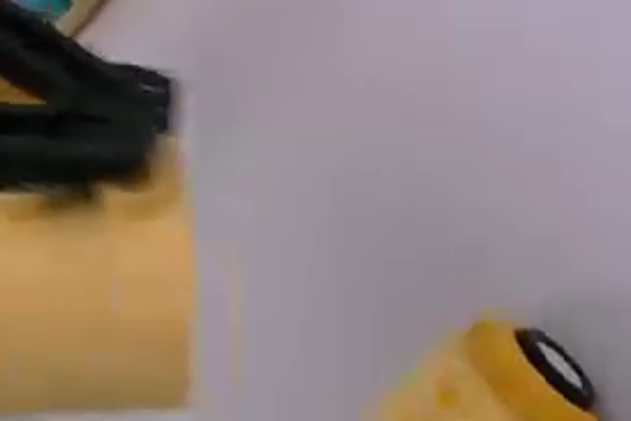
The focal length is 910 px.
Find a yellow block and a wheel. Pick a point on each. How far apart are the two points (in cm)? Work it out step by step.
Yellow block: at (68, 290), depth ≈ 11.8 cm
Wheel: at (546, 355), depth ≈ 25.1 cm
Gap across the image ≈ 11.8 cm
Depth gap = 25.1 - 11.8 = 13.3 cm
Distance = √(gap across the image² + depth gap²) = √(11.8² + 13.3²) = 17.8 cm
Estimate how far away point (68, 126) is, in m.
0.121
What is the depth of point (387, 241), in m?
0.318
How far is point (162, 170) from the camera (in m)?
0.125
